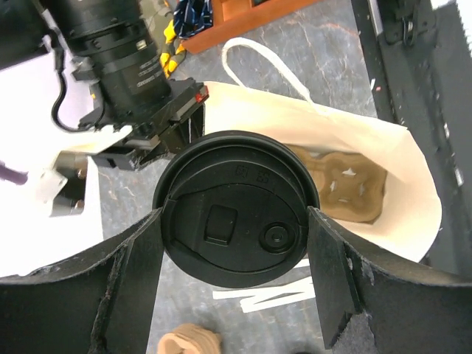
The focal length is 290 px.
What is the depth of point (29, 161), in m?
0.168
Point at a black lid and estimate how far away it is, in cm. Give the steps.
Location: (234, 195)
Endpoints: (157, 186), (307, 230)
Size in pixels = √((307 − 157)² + (230 − 186)²) = 156 px
Real size ≈ 7.8 cm
Depth = focal length × real size ÷ size in pixels = 290 × 7.8 ÷ 156 = 14.5 cm
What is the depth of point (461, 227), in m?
0.414
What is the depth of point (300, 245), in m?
0.147
